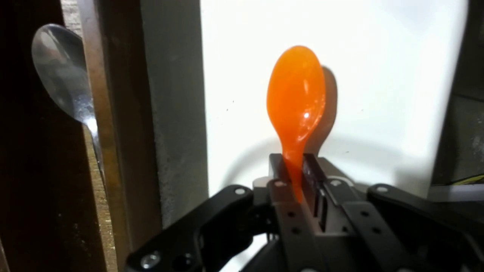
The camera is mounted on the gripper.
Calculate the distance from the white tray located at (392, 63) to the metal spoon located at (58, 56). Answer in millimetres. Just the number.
194
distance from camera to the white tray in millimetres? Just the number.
169
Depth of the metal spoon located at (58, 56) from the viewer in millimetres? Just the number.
154
